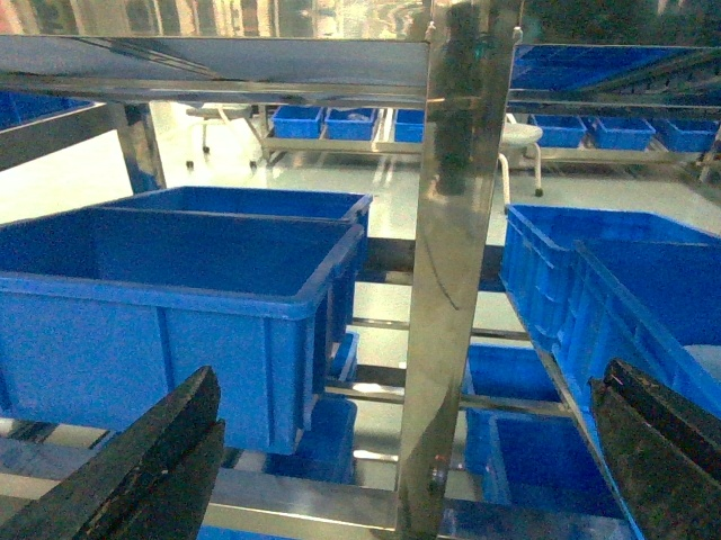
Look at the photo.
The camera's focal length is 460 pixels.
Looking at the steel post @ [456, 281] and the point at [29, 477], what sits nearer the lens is the steel post @ [456, 281].
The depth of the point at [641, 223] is 39.2 inches.
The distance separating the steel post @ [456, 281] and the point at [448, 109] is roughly 3.7 inches.
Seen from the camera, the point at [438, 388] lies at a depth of 12.0 inches.
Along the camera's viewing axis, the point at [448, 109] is 8.7 inches out.
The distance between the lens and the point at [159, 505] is 3.0 inches.
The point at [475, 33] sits 8.1 inches from the camera.
